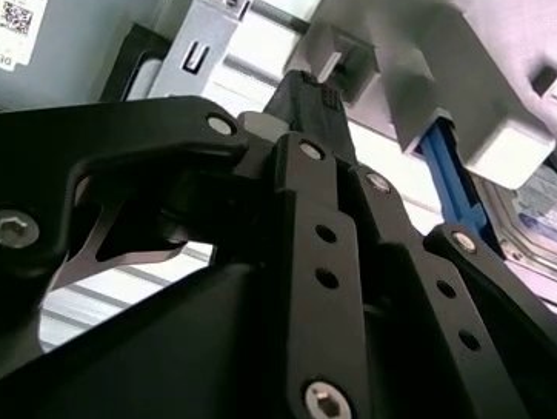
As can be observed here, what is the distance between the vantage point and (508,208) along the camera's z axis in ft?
0.98

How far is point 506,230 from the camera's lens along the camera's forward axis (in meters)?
0.28

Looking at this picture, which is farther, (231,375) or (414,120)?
(414,120)

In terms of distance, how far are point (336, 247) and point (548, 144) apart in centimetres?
18.3

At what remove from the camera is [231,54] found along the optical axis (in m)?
0.38

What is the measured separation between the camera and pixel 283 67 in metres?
0.38

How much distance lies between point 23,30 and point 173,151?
0.13 m

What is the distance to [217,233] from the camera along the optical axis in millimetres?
117

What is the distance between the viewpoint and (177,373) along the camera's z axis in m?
0.07

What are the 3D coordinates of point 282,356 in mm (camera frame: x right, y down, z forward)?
(0, 16, 70)

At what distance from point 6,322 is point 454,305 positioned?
6.3 cm

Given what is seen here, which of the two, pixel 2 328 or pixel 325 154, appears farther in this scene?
pixel 325 154

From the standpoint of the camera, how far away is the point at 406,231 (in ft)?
0.38

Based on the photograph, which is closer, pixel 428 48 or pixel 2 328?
pixel 2 328

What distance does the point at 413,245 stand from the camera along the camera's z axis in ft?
0.35

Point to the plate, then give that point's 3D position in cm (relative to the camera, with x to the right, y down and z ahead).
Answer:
[554,228], at (13.9, 0.9, 31.1)

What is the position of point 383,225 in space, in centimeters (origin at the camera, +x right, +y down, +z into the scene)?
(1.9, 0.3, 11.3)

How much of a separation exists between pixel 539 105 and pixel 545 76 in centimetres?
2.2
